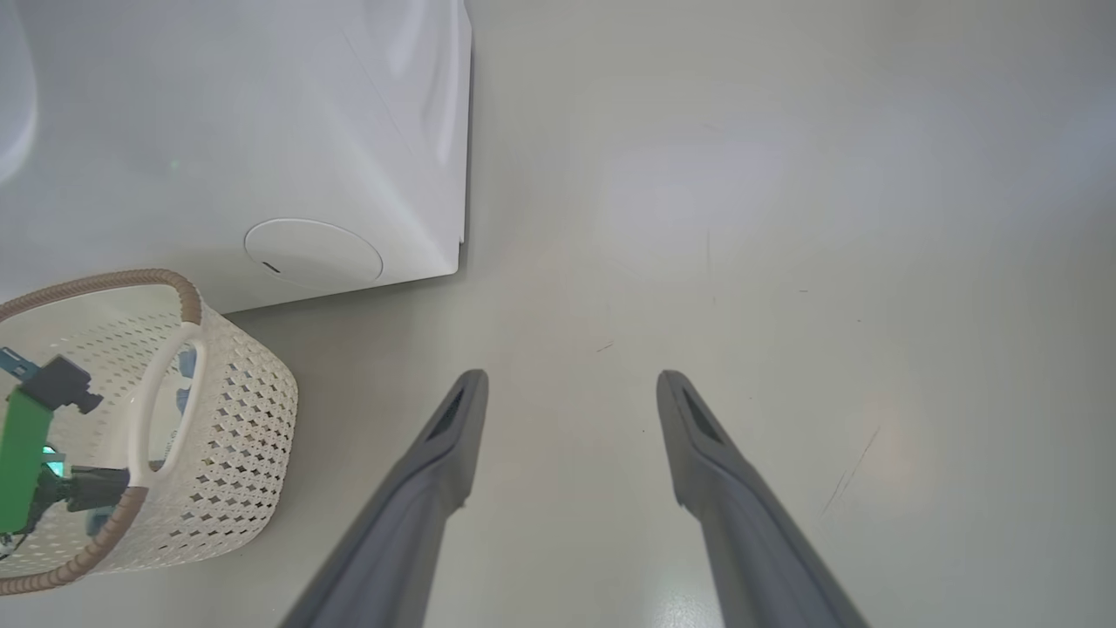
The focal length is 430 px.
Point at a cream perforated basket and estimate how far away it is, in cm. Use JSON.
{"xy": [122, 321], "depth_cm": 35.3}
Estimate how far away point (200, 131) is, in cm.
24.1
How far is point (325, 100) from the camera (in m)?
0.239
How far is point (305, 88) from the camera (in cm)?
22.6
